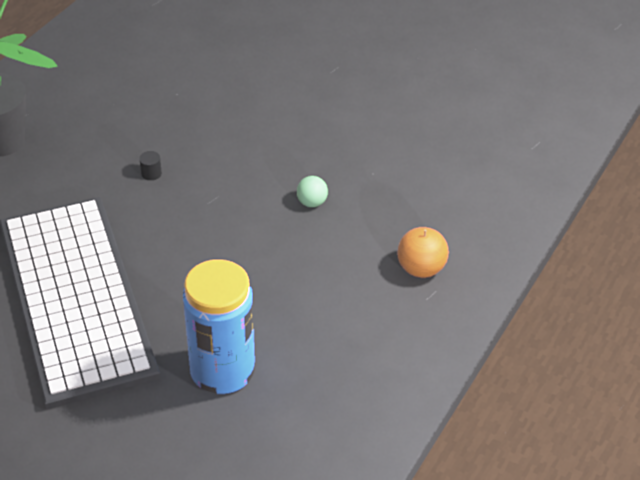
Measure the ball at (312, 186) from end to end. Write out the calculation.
Real span ≈ 3.8 cm
Endpoints: (312, 176), (312, 206)
Span in pixels = 206 − 176 = 30 px
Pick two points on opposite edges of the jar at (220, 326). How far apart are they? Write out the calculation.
Real span ≈ 7.0 cm
Endpoints: (186, 328), (252, 325)
Span in pixels = √((252 − 186)² + (328 − 325)²) = 66 px
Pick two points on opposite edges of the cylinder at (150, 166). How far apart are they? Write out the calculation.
Real span ≈ 3.9 cm
Endpoints: (148, 151), (152, 180)
Span in pixels = √((152 − 148)² + (180 − 151)²) = 29 px
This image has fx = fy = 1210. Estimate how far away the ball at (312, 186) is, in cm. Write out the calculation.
Distance = focal length × real span / span in pixels = 1210 × 3.8 / 30 = 153.3 cm
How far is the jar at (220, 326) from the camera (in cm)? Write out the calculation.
Distance = focal length × real span / span in pixels = 1210 × 7.0 / 66 = 128.3 cm
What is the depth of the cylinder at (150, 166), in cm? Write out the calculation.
Distance = focal length × real span / span in pixels = 1210 × 3.9 / 29 = 162.7 cm
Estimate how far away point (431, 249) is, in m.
1.45
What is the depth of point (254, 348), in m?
1.41
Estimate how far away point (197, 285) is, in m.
1.27
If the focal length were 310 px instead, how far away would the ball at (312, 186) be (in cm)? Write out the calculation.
Distance = focal length × real span / span in pixels = 310 × 3.8 / 30 = 39.3 cm
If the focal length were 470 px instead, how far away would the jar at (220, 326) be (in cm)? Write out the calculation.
Distance = focal length × real span / span in pixels = 470 × 7.0 / 66 = 49.8 cm
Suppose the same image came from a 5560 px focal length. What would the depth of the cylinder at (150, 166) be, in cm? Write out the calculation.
Distance = focal length × real span / span in pixels = 5560 × 3.9 / 29 = 747.7 cm
